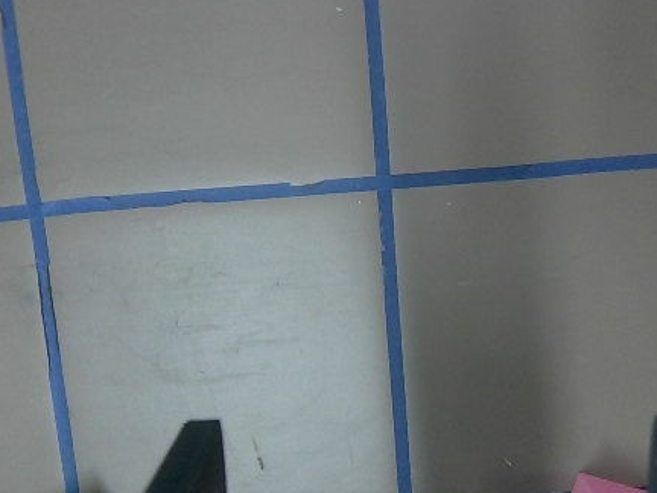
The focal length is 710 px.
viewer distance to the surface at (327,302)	48.8 centimeters.
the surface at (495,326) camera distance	48.2 centimeters.
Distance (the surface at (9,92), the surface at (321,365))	27.5 centimeters.
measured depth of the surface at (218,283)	49.2 centimeters.
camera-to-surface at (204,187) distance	48.5 centimeters.
